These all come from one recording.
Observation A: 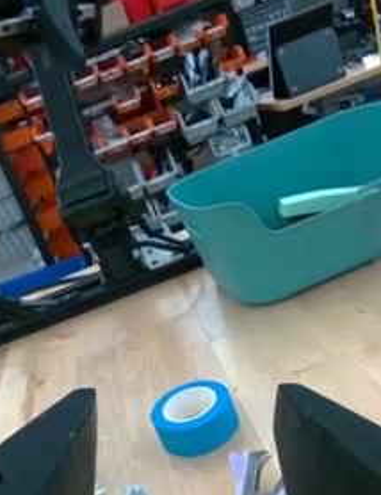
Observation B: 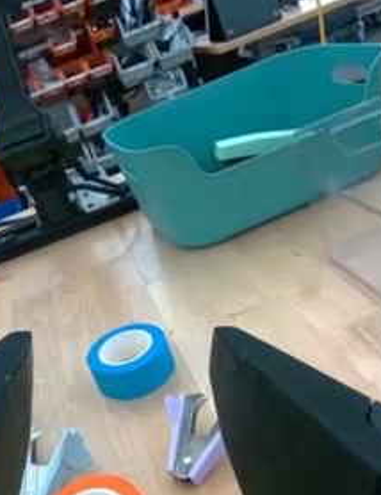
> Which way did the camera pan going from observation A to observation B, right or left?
right
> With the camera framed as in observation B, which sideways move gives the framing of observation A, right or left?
left
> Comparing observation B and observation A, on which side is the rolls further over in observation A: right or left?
right
